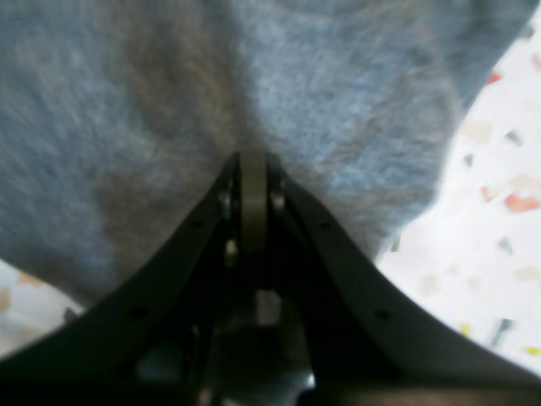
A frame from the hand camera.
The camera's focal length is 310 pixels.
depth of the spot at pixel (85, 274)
0.119 m.
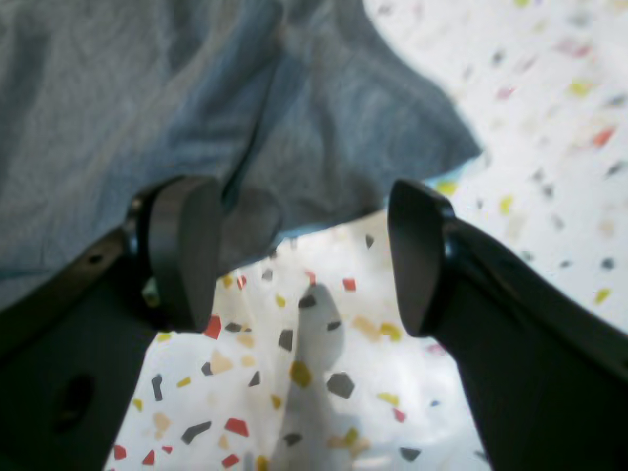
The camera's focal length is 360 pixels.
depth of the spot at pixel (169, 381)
0.212 m.
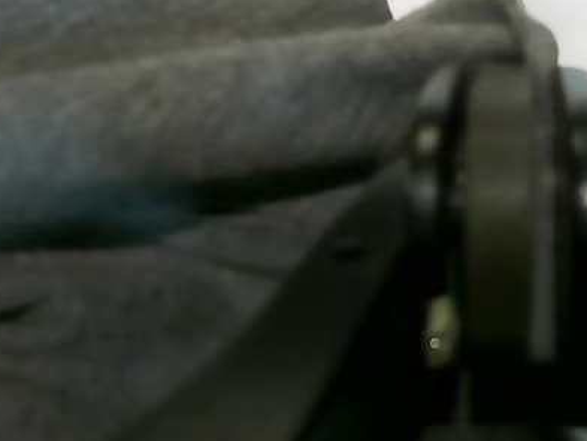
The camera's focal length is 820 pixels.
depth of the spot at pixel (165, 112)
0.149 m.
